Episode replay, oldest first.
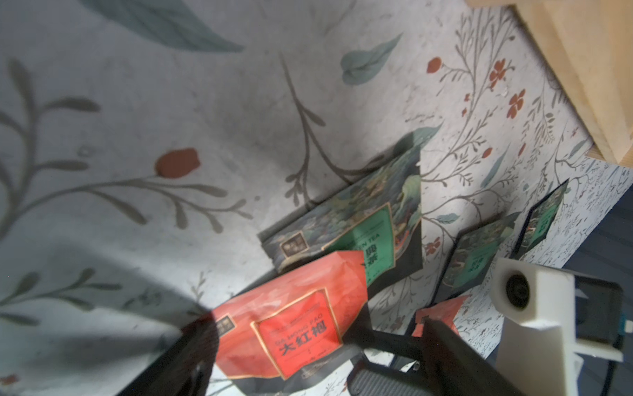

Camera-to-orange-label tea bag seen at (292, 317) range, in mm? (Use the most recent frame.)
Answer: 113 millimetres.
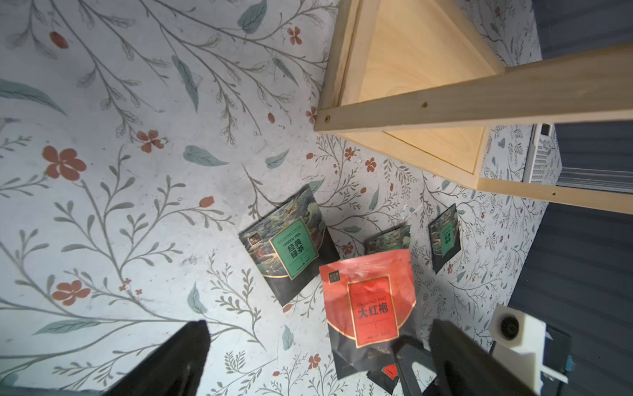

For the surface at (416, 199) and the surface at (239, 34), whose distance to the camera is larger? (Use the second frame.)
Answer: The surface at (416, 199).
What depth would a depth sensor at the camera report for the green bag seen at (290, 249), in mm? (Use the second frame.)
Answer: 229 millimetres.
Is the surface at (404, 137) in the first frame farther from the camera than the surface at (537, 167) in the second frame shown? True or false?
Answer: False.
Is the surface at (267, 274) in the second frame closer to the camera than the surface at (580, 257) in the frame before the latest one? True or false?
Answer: True.
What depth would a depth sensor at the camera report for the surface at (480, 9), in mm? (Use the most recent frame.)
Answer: 343 millimetres.
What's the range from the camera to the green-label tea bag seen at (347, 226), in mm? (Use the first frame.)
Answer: 105 millimetres.
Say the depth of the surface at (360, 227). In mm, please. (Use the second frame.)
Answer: 284 millimetres.
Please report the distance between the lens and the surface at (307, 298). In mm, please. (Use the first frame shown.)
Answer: 112 millimetres.
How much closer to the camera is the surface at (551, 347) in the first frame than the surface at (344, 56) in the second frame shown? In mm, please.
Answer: 89 millimetres.
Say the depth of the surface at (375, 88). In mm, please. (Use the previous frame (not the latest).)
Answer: 87 millimetres.
